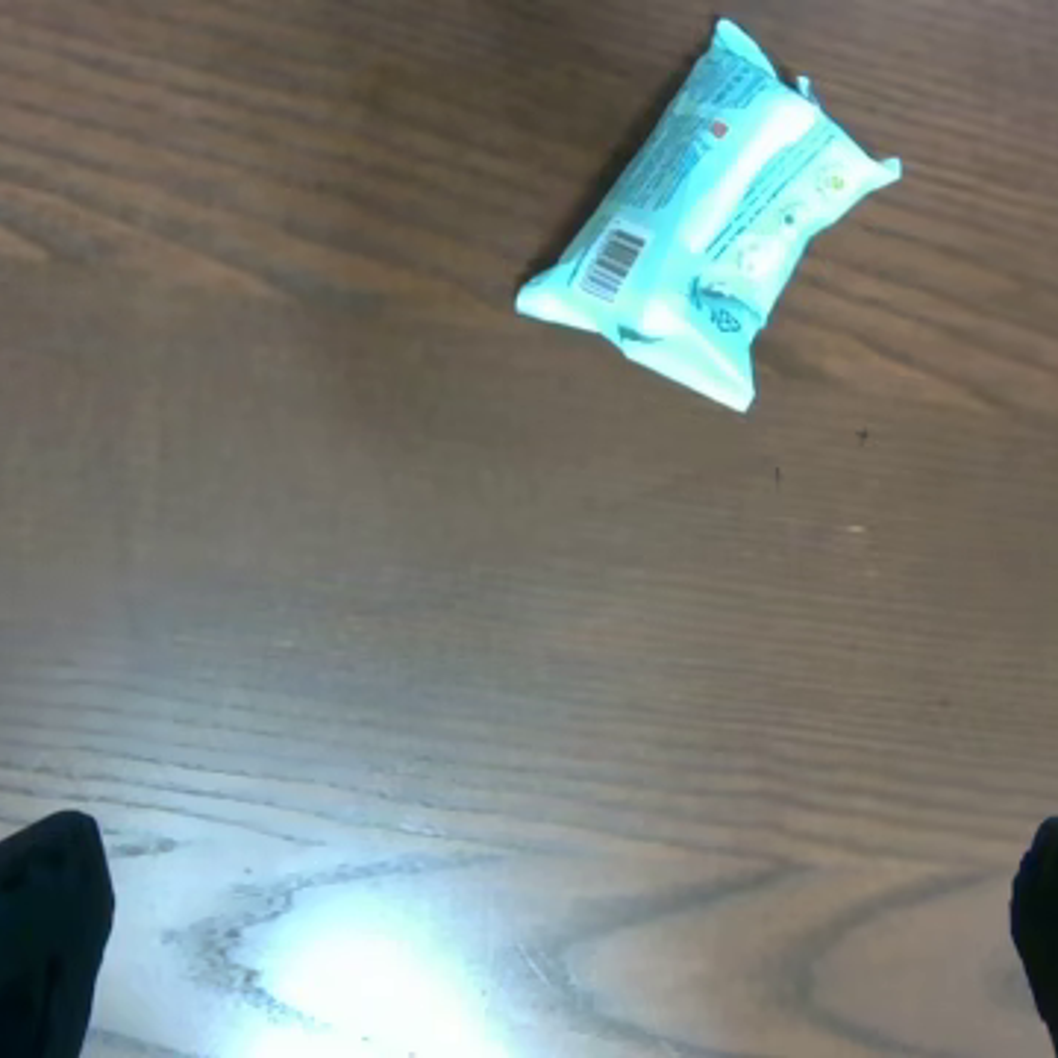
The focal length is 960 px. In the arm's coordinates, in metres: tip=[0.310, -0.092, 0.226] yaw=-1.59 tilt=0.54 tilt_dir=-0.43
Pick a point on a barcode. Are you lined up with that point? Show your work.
Barcode: pixel (624, 245)
Going straight down, the gripper lands at: (391, 650)
Gap right in the picture ≈ 0.069 m
Gap up in the picture ≈ 0.133 m
Picture right, in the arm's axes = (cos(yaw), sin(yaw)) = (cos(-1.59), sin(-1.59)) = (-0.019, -1.000)
Picture up, in the arm's axes = (-sin(yaw), cos(yaw)) = (1.000, -0.019)
Move = gap right · picture right + gap up · picture up = 0.069 · (-0.019, -1.000) + 0.133 · (1.000, -0.019) = (0.132, -0.072) m
Goal = tip + move = (0.310, -0.092) + (0.132, -0.072) = (0.442, -0.164) m
Length of the move = √(0.132² + (-0.072)²) = 0.150 m
Lined up (within 0.02 m)? 0.150 ≥ 0.02, so no
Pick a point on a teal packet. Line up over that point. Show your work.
Teal packet: pixel (747, 174)
Going straight down, the gripper lands at: (391, 650)
Gap right in the picture ≈ 0.113 m
Gap up in the picture ≈ 0.161 m
Picture right, in the arm's axes = (cos(yaw), sin(yaw)) = (cos(-1.59), sin(-1.59)) = (-0.019, -1.000)
Picture up, in the arm's axes = (-sin(yaw), cos(yaw)) = (1.000, -0.019)
Move = gap right · picture right + gap up · picture up = 0.113 · (-0.019, -1.000) + 0.161 · (1.000, -0.019) = (0.159, -0.116) m
Goal = tip + move = (0.310, -0.092) + (0.159, -0.116) = (0.469, -0.208) m
Length of the move = √(0.159² + (-0.116)²) = 0.197 m
Lined up already (within 0.02 m)? 0.197 ≥ 0.02, so no
